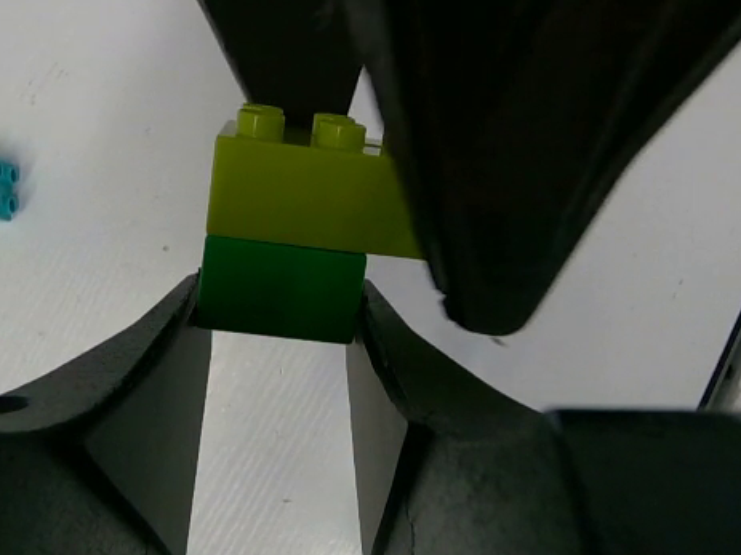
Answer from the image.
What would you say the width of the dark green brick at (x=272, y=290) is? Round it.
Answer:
2 centimetres
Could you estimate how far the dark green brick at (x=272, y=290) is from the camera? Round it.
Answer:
12 centimetres
